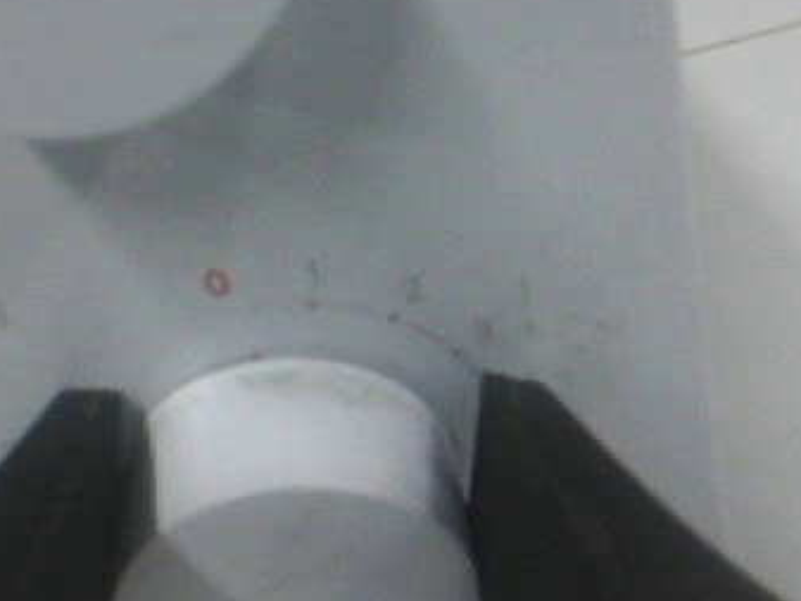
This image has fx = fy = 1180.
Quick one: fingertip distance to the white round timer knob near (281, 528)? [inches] 0.6
